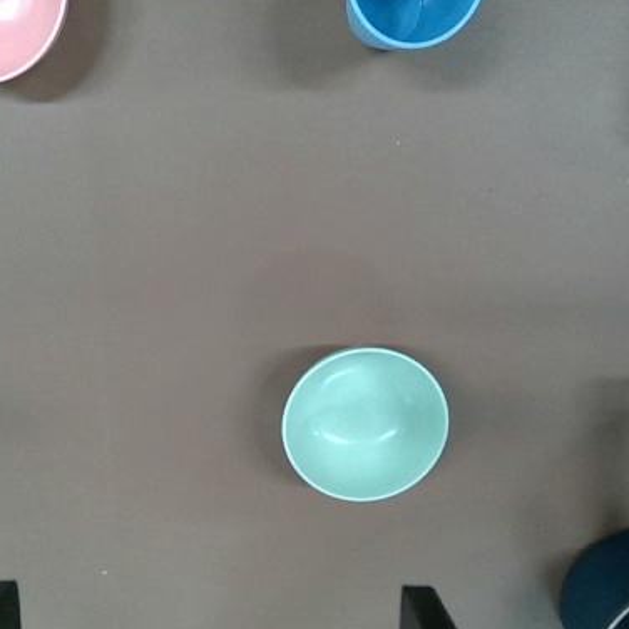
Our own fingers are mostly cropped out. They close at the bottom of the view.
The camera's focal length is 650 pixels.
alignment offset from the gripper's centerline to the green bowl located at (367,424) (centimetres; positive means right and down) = [+11.0, +4.0]
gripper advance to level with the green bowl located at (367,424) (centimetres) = 40.2
